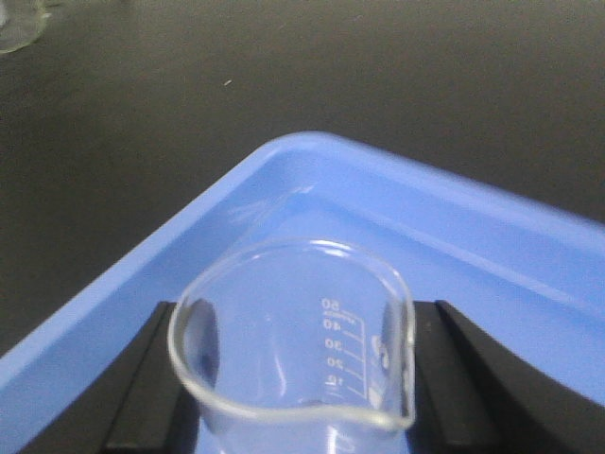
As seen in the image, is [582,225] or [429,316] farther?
[582,225]

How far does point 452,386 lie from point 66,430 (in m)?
0.066

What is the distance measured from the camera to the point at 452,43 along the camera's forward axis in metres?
0.389

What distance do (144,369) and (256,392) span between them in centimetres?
5.4

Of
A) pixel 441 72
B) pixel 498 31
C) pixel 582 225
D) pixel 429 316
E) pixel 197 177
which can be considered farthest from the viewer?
pixel 498 31

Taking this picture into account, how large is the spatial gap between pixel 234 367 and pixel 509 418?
7.4 centimetres

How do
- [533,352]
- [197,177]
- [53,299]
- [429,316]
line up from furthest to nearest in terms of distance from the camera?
[197,177] > [53,299] > [533,352] > [429,316]

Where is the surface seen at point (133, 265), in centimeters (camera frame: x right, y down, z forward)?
(-7.8, 2.4, 21.7)

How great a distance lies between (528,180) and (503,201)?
2.7 cm

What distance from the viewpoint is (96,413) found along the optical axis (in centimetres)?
7.5

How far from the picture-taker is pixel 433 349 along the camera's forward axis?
0.096 m

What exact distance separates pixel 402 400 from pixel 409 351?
10 millimetres

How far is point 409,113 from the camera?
315 millimetres

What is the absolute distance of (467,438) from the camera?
2.95 inches

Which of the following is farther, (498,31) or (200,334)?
(498,31)

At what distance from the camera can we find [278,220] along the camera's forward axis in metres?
0.256

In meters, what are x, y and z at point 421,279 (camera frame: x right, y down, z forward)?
(0.053, 0.030, 0.209)

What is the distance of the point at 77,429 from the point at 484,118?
28.1cm

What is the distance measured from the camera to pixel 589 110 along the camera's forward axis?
27.9 cm

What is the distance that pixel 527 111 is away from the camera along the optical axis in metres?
0.291

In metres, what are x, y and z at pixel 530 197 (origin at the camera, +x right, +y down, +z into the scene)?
(0.110, -0.007, 0.229)

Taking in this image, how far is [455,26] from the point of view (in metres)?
0.414

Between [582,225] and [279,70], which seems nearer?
[582,225]
